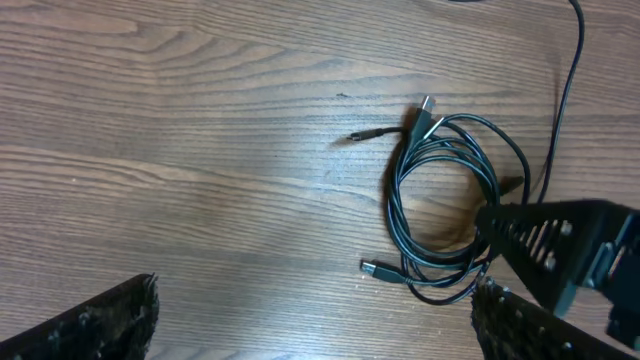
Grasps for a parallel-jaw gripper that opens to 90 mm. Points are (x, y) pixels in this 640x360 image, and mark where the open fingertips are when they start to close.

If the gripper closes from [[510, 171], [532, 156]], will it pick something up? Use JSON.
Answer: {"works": true}

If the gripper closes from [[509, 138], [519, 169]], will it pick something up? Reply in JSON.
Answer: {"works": false, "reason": "slips"}

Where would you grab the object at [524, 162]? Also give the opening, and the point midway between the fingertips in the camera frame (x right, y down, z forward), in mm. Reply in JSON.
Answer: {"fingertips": [[508, 169], [531, 156]], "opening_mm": 30, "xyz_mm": [204, -18, 330]}

